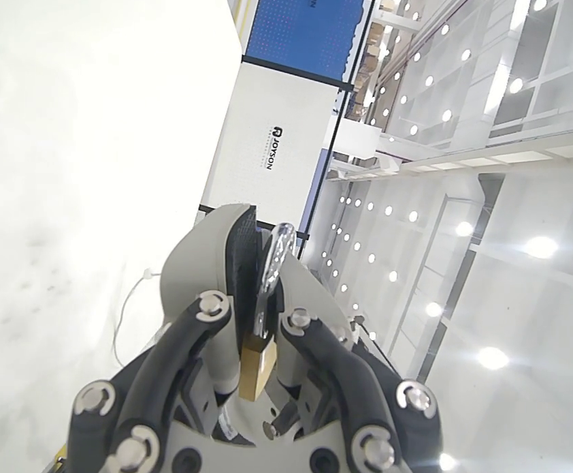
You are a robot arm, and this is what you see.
Between point 493,60 and the lock at 256,371, the distance is 6.04 m.
In camera coordinates, the lock at 256,371 has a depth of 0.12 m.
The distance from the camera to point 488,169 comes out to 4.90 m.
